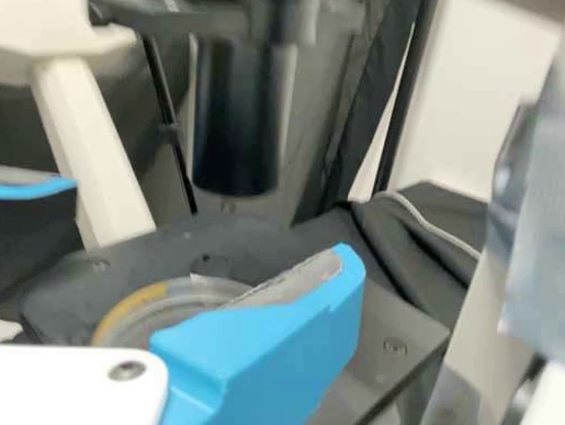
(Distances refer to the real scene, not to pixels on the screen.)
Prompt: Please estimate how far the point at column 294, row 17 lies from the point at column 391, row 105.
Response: 35 inches

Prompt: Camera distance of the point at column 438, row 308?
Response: 26 inches

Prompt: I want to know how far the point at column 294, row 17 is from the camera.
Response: 8 inches

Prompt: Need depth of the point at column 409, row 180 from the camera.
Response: 42 inches

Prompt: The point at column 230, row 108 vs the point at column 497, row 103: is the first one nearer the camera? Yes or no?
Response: yes

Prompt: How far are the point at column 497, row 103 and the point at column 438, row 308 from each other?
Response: 19 inches

